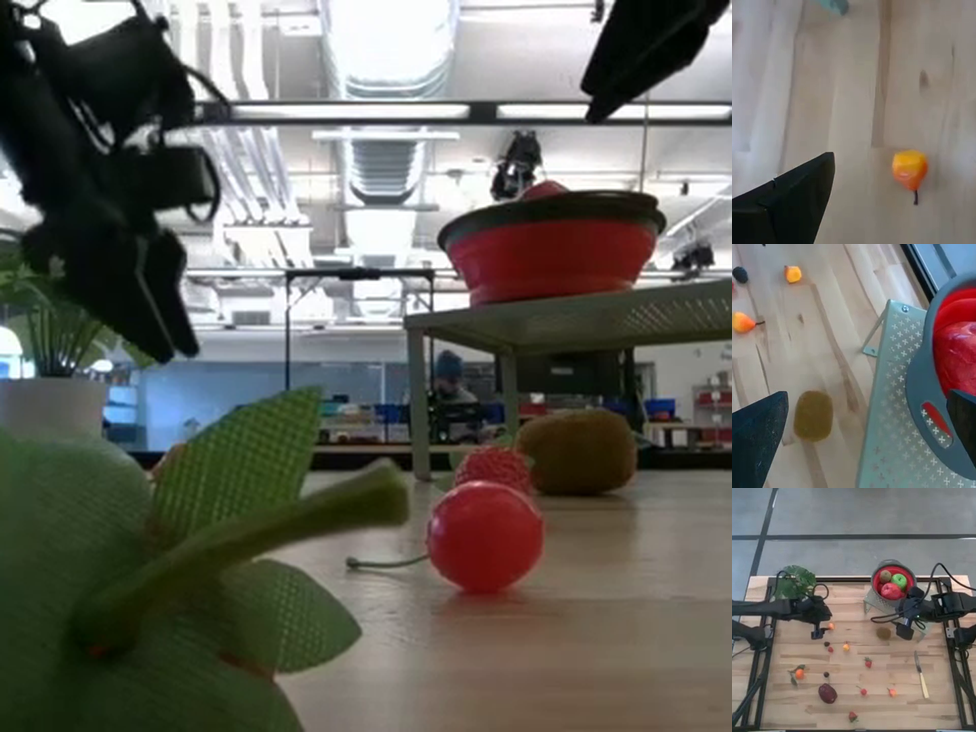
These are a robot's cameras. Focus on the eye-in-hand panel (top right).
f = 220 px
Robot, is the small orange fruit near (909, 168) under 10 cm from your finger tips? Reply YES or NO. YES
